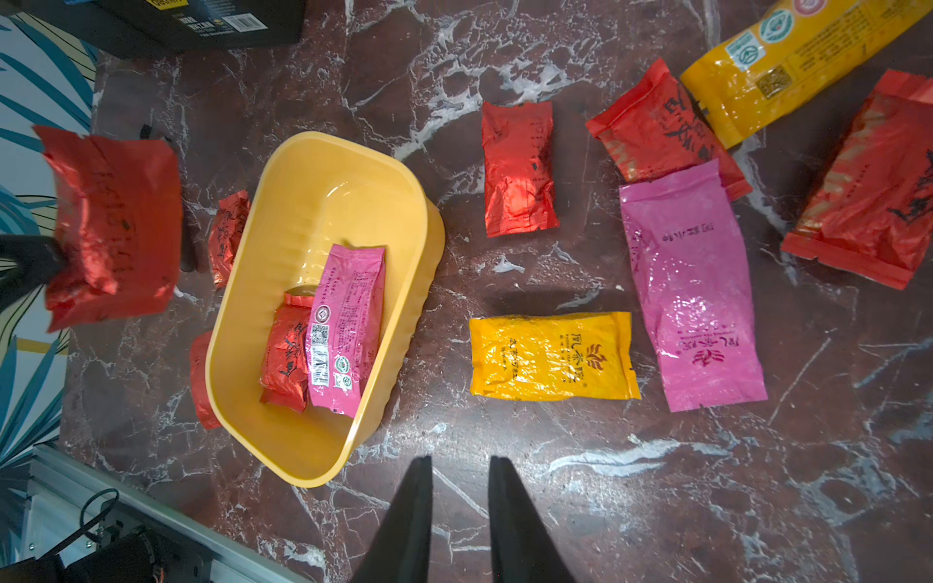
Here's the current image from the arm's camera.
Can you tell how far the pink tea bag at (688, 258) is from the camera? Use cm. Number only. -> 19.2
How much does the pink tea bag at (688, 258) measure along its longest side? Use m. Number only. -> 0.138
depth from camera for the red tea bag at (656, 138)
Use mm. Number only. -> 207
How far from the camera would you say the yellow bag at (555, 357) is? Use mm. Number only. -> 221
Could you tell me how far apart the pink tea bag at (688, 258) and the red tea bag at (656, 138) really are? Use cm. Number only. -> 7.4
